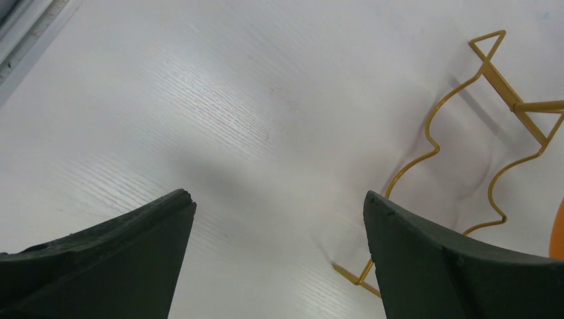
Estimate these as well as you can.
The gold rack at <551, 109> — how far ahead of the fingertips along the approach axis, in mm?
174 millimetres
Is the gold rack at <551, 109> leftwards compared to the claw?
No
